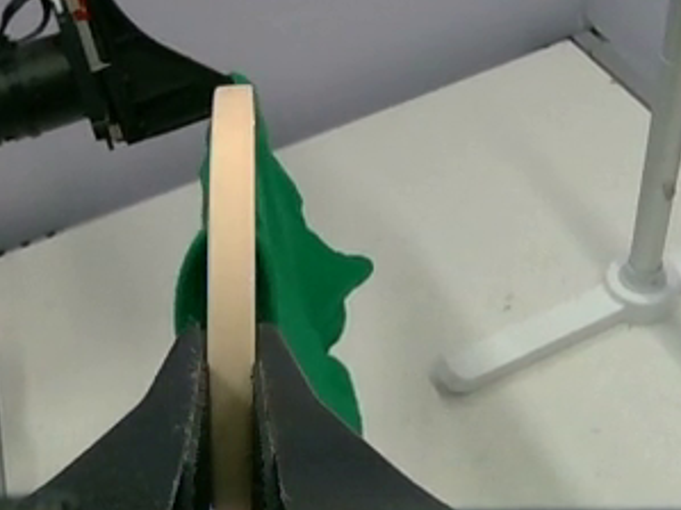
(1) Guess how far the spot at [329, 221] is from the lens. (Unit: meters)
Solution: 0.900 meters
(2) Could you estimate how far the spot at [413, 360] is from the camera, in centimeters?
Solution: 77.6 centimeters
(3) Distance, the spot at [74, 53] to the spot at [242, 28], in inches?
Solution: 17.2 inches
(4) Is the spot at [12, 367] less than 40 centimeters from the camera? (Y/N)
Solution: N
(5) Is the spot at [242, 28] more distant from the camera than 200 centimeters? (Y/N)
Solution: N
